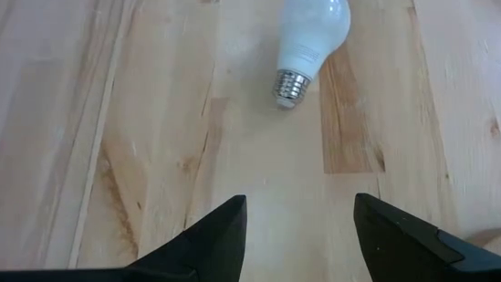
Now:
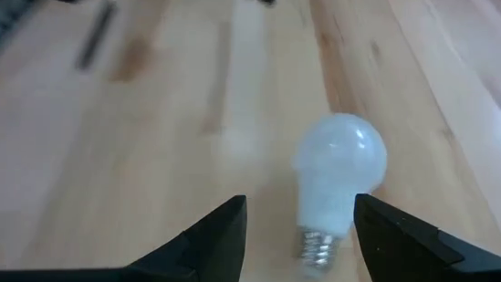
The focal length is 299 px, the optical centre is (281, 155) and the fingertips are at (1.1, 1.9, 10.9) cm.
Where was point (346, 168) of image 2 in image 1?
[317, 23]
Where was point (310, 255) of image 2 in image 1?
[285, 90]
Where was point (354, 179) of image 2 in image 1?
[323, 32]
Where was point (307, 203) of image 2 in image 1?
[285, 50]
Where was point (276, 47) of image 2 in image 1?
out of view
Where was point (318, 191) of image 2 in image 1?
[294, 40]
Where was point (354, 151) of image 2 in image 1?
[326, 11]
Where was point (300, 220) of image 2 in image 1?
[279, 65]
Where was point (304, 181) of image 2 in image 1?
[284, 33]
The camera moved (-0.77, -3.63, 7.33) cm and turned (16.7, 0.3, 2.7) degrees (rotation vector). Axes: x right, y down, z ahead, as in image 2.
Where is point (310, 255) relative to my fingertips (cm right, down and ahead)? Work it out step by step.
In image 1: (285, 90)
Lens distortion: small
Corrected for the turn = (285, 90) rotated by (-16.7, -0.3, -2.7) degrees = (282, 178)
Disparity in y = 178 - 255 = -77 px
Pixels from centre = 178 - 155 = 23 px
Depth = (focal length × move down - pixels from centre × move ahead) / disparity = (299 × (-3.63) - 23 × 7.33) / (-77) = (-1085.37 - 168.59) / (-77) = -1253.96 / (-77) = 16.3 cm
Right of the camera = (x - centre x) × depth / focal length = (310 - 281) × 16.3 / 299 = 1.6 cm
Down from the camera = (y - centre y) × depth / focal length = (255 - 155) × 16.3 / 299 = 5.5 cm
From the fingertips = (right, down, depth) - fingertips = (1.6, 5.5, 16.3) - (1.1, 1.9, 10.9) = (0.5, 3.6, 5.4) cm
Would the fingertips close on that exact spot? no
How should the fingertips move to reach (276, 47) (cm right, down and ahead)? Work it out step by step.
In image 1: out of view, so can't triangulate
Estimated depth ≈ 32.4 cm
Right of the camera ≈ -0.6 cm
Down from the camera ≈ -11.9 cm
From the fingertips = (right, down, depth) - fingertips = (-0.6, -11.9, 32.4) - (1.1, 1.9, 10.9) = (-1.7, -13.8, 21.5) cm
Would the fingertips close on that exact spot? no
